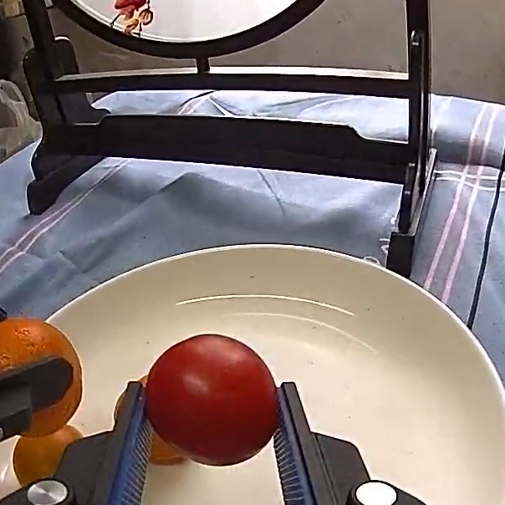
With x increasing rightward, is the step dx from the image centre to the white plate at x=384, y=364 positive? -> Yes.
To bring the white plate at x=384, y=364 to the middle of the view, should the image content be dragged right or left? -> Left.
